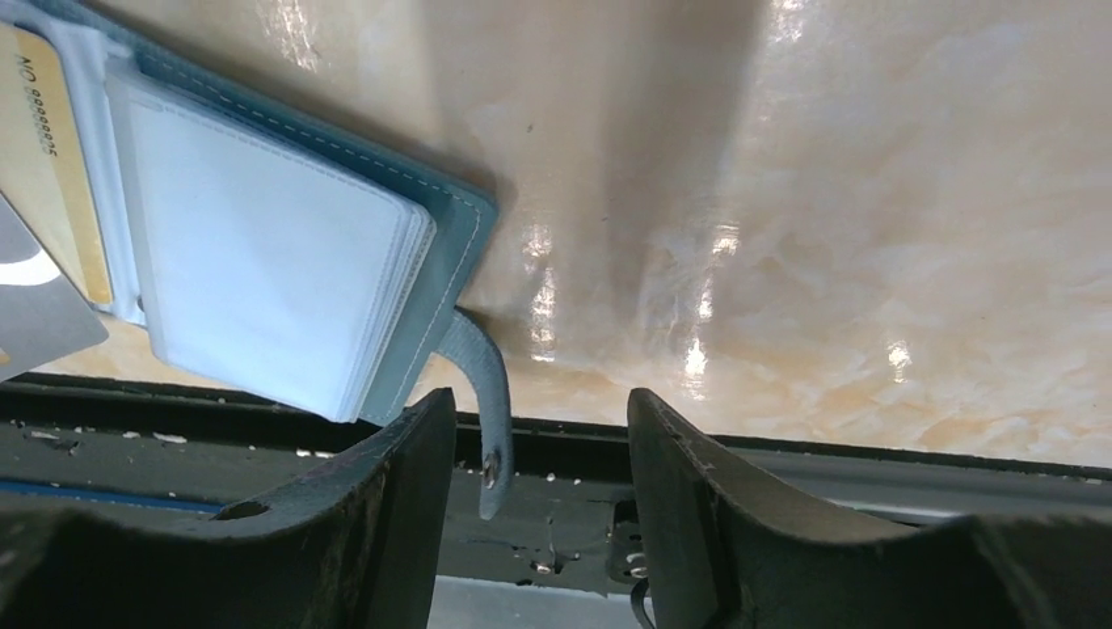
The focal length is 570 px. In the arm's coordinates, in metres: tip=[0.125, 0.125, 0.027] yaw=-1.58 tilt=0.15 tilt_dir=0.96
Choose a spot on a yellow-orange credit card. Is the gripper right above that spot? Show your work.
Yellow-orange credit card: at (43, 177)
Where the gripper would land: (550, 344)
Error right in the picture ≈ -0.122 m
Error up in the picture ≈ 0.047 m
Picture right, in the arm's axes = (cos(yaw), sin(yaw)) = (cos(-1.58), sin(-1.58)) = (-0.009, -1.000)
Picture up, in the arm's axes = (-sin(yaw), cos(yaw)) = (1.000, -0.009)
Move = error right * picture right + error up * picture up = -0.122 * (-0.009, -1.000) + 0.047 * (1.000, -0.009) = (0.048, 0.122) m
New position = tip + move = (0.125, 0.125) + (0.048, 0.122) = (0.173, 0.247) m
Distance to move = sqrt(0.048^2 + 0.122^2) = 0.131 m
Lined up (within 0.02 m)? 0.131 >= 0.02, so no
